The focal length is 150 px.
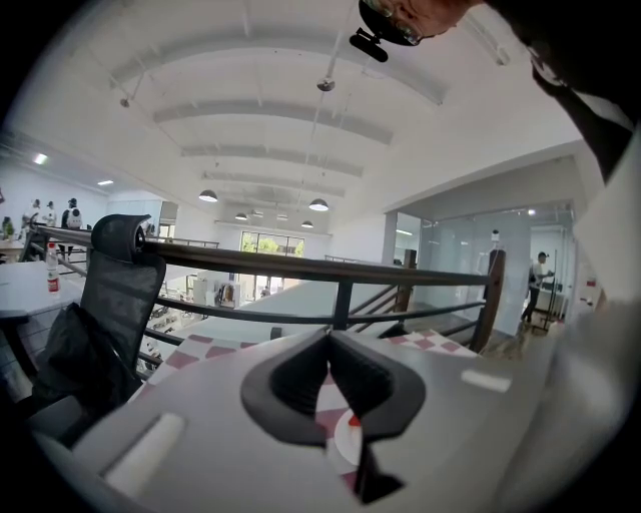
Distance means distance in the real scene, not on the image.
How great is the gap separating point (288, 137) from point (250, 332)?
3696 millimetres

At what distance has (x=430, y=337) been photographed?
1.760 feet

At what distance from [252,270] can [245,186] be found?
5246 mm

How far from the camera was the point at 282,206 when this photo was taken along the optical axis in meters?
5.28

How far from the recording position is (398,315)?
25.89 inches

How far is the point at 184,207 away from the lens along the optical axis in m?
3.40

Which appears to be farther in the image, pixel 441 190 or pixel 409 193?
pixel 409 193

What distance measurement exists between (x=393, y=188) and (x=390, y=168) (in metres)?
0.48

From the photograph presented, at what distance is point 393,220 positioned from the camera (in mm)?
3260

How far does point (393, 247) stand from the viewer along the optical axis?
3.30 meters

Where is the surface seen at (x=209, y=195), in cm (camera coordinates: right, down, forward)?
(-257.4, -139.0, 283.6)

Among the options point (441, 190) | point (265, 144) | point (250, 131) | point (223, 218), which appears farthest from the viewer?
point (223, 218)

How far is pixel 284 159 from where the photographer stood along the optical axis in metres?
3.31

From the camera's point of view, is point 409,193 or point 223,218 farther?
point 223,218

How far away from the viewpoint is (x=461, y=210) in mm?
2616

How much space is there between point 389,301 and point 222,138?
491.8cm

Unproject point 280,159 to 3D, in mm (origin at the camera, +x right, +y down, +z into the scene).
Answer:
(-1039, -2400, 3292)
